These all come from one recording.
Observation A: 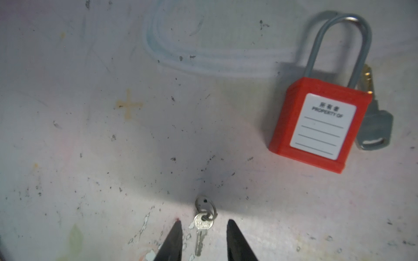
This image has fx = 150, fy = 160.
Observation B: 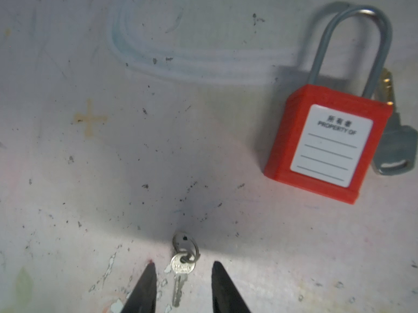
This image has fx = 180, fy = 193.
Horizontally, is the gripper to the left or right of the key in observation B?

Left.

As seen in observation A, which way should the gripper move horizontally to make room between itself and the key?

Left.

